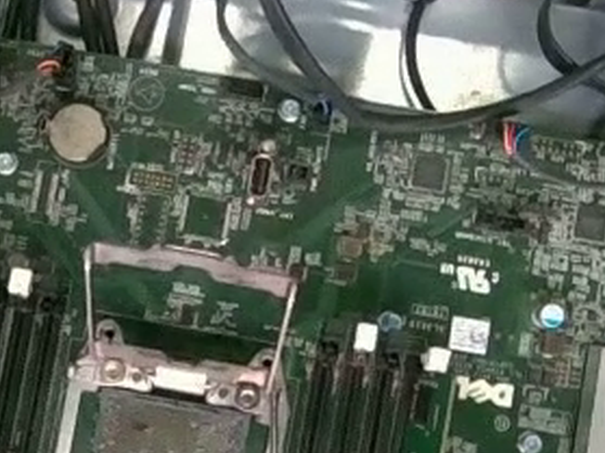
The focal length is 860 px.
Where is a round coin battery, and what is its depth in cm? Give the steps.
Location: (76, 128)
Edge pixels: (46, 132), (109, 132)
Size in the image = 109 - 46 = 63 px
Actual size ≈ 2.2 cm
Distance = focal length * actual size / size in the image = 860 * 2.2 / 63 = 30.0 cm
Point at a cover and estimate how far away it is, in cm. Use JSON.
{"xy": [185, 367], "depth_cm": 28.5}
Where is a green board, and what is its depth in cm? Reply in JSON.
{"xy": [486, 228], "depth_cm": 29.7}
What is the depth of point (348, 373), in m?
0.288
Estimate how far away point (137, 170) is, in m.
0.301
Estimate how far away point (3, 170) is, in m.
0.300
